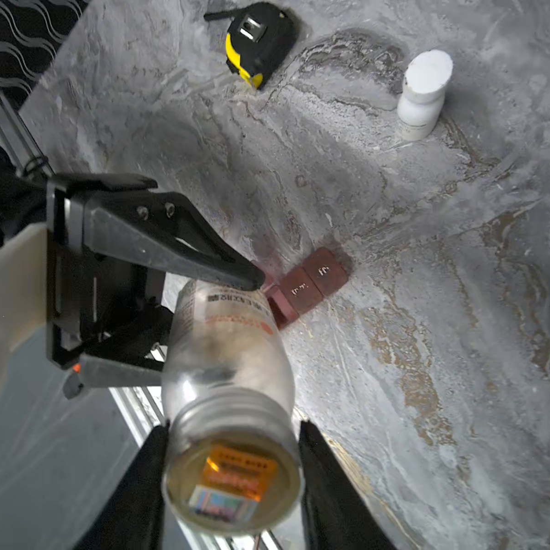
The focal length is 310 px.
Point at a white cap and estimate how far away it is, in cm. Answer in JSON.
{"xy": [429, 71], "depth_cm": 22.8}
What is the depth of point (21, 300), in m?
0.14
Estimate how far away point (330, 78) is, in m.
0.33
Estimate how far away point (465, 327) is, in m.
0.26
